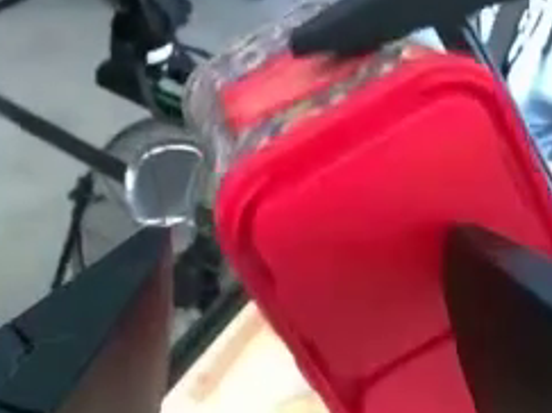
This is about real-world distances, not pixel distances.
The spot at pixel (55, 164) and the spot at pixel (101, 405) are 191.5 centimeters apart.
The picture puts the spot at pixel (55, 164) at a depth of 190.2 centimeters.
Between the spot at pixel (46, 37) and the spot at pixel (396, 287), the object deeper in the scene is the spot at pixel (46, 37).
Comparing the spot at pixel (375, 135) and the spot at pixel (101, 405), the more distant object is the spot at pixel (375, 135).
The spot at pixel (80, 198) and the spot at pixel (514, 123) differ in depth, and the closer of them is the spot at pixel (514, 123).
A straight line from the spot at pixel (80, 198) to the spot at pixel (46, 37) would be 117.3 centimeters long.
